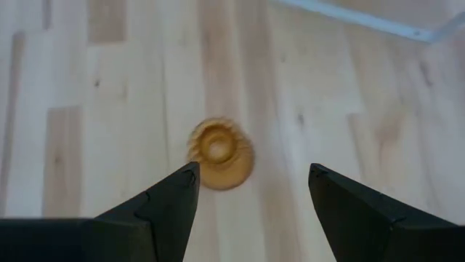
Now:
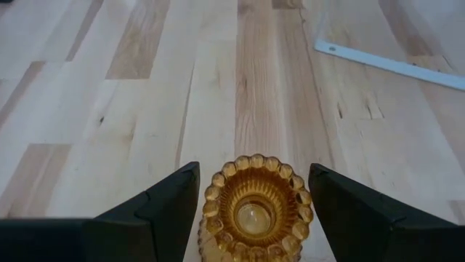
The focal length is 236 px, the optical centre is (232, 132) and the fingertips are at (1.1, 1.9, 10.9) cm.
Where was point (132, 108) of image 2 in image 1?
[120, 72]
